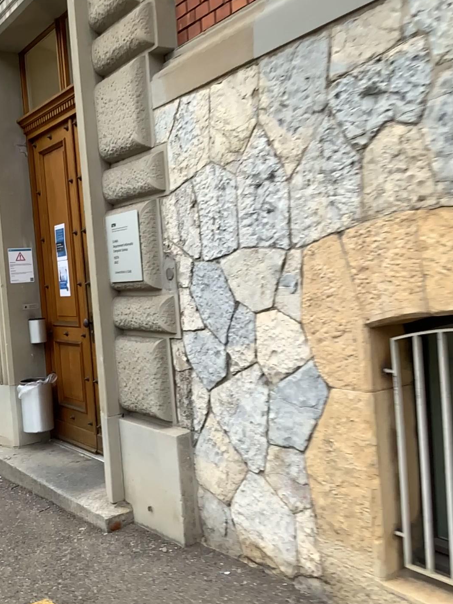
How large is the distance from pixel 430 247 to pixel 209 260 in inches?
51.6

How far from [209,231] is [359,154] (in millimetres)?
1030

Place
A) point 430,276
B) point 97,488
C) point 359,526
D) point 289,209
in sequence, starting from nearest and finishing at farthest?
point 430,276, point 359,526, point 289,209, point 97,488

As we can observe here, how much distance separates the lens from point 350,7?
2.53 meters

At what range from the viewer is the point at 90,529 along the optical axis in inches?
161

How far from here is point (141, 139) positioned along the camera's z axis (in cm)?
378

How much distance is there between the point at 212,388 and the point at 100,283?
40.5 inches

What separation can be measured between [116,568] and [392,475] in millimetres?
1568

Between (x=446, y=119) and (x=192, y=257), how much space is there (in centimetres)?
159

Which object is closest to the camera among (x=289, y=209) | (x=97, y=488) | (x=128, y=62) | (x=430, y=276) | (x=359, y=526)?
(x=430, y=276)

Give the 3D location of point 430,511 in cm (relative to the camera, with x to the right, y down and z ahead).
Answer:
(82, 84, 279)

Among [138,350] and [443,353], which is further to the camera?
[138,350]

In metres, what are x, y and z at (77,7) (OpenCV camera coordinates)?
(-0.89, -1.76, 4.03)

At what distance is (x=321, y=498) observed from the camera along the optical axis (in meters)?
2.91

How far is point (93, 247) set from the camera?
3999 millimetres

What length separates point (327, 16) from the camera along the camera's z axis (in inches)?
104

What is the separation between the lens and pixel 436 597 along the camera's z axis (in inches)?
99.2

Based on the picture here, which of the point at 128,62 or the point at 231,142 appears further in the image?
the point at 128,62

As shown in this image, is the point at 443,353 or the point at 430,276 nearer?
the point at 430,276

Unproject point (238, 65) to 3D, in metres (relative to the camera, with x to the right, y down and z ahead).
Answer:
(0.05, -1.08, 3.10)

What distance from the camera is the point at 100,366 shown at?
4193 millimetres

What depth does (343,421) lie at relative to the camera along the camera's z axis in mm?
2758

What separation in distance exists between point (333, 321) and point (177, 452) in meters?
1.41
